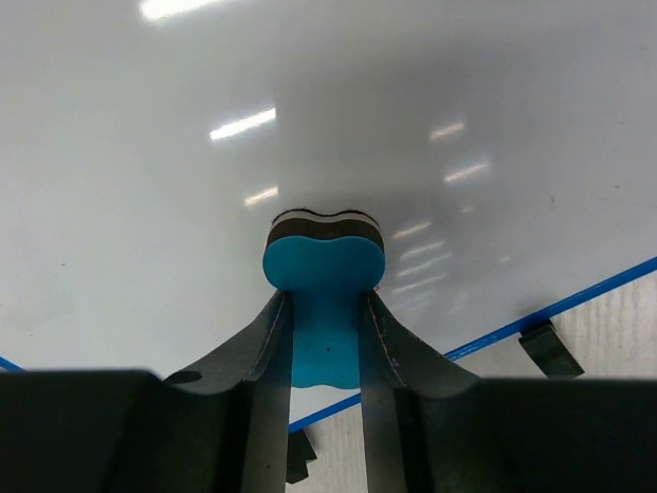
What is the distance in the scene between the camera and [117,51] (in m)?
0.118

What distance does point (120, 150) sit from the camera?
5.34 inches

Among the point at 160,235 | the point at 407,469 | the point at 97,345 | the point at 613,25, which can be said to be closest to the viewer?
the point at 407,469

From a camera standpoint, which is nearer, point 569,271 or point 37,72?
point 37,72

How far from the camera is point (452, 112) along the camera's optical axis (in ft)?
0.409

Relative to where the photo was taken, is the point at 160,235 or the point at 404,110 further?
the point at 160,235

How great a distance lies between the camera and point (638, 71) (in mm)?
116

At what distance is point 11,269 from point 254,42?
13.8 centimetres

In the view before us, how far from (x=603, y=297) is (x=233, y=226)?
0.163 metres

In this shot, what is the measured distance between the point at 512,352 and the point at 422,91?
0.137 meters

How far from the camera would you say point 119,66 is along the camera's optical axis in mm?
120

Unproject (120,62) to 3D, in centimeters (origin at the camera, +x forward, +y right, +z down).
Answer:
(11.9, -6.0, -5.3)

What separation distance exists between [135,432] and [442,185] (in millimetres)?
123

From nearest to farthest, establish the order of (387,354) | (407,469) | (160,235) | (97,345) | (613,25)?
(407,469) → (387,354) → (613,25) → (160,235) → (97,345)

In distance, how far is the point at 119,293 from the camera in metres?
0.174

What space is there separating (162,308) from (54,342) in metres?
0.062

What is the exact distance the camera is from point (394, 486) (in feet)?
0.225

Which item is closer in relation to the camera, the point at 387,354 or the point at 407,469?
the point at 407,469

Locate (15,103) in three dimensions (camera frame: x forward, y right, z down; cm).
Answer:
(12.8, -9.7, -4.4)

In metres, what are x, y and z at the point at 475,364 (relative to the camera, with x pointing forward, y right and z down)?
(0.203, 0.073, 0.059)

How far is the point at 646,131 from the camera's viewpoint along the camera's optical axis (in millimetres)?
126

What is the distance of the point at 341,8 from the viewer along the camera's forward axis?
0.110 m

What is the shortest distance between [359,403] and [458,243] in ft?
0.334
